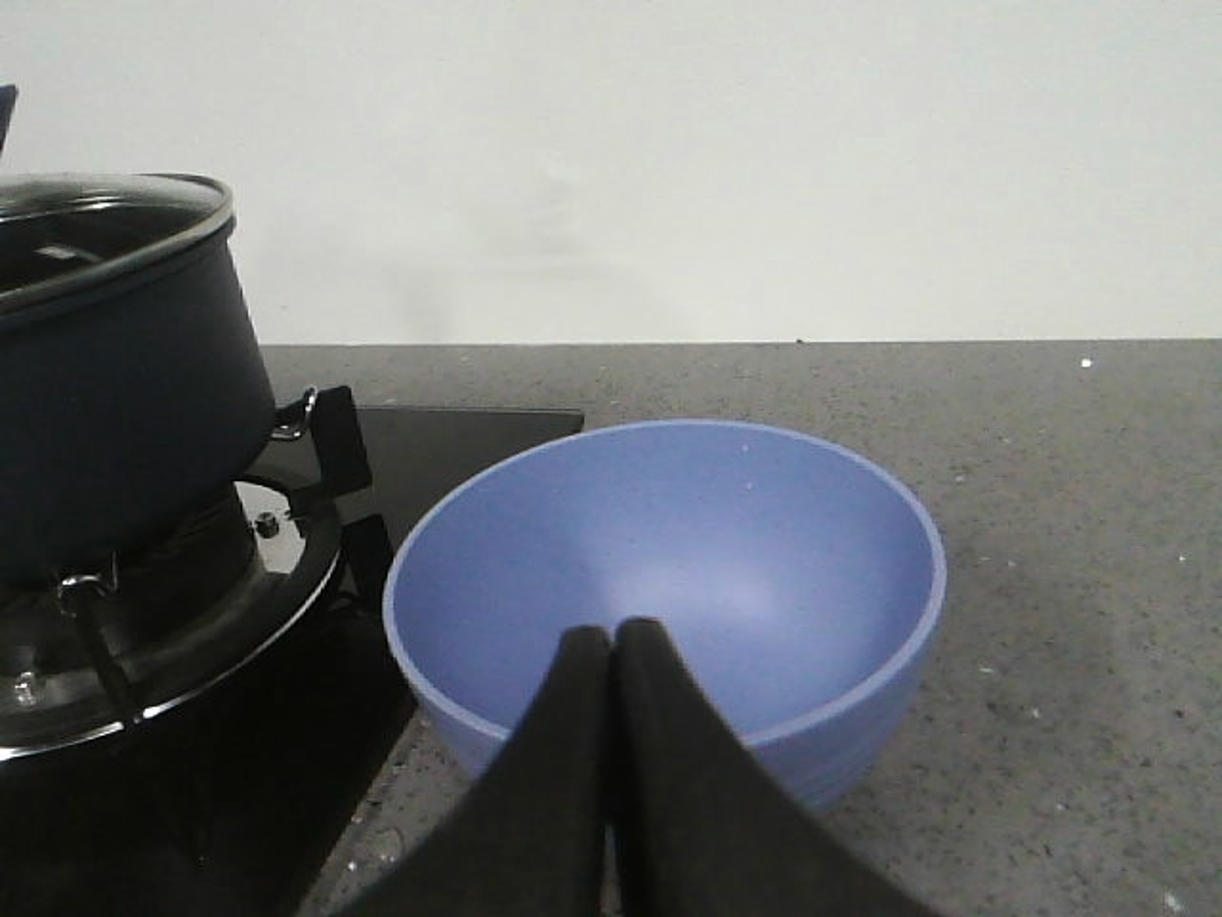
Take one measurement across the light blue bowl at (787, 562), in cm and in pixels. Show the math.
Physical size ≈ 13.9 cm
Opposite edges: (390, 575), (931, 630)
Apparent size = √((931 − 390)² + (630 − 575)²) = 544 px
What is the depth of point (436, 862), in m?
0.067
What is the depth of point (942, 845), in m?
0.248
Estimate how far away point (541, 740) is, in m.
0.085
